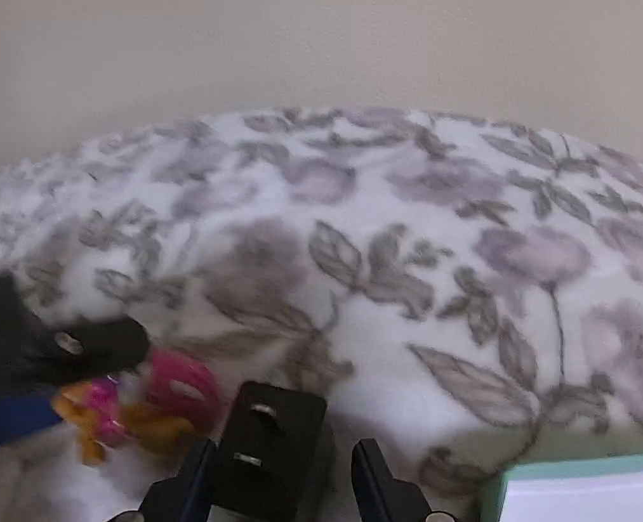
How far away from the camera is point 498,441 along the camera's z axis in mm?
125

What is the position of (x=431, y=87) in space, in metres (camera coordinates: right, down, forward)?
(0.096, -0.154, 0.308)

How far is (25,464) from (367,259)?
21.3 centimetres

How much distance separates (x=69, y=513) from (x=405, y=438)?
154 mm

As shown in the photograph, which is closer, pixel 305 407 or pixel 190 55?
pixel 305 407

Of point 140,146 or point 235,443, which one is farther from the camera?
point 140,146

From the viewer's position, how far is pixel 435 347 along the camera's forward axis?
0.516 ft

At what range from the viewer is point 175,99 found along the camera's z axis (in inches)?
15.44

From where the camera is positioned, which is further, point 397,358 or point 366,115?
point 366,115

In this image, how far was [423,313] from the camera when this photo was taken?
17.1 cm

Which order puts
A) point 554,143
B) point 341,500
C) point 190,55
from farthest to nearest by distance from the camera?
point 190,55 → point 554,143 → point 341,500

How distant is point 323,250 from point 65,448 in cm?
16.9

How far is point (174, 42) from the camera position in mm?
344

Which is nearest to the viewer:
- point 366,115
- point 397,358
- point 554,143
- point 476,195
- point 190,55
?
point 397,358

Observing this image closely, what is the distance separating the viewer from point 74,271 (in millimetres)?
242

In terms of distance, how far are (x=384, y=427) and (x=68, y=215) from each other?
325mm

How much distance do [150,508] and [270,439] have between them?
0.039 meters

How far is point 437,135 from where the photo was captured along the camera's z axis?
0.278 meters

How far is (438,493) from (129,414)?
0.118 metres

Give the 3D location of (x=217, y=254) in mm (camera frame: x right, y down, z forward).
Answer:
(-59, -5, 220)

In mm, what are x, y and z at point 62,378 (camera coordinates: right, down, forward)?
(-71, 29, 86)

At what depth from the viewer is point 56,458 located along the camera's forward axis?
0.466 feet

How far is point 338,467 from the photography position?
0.422 feet
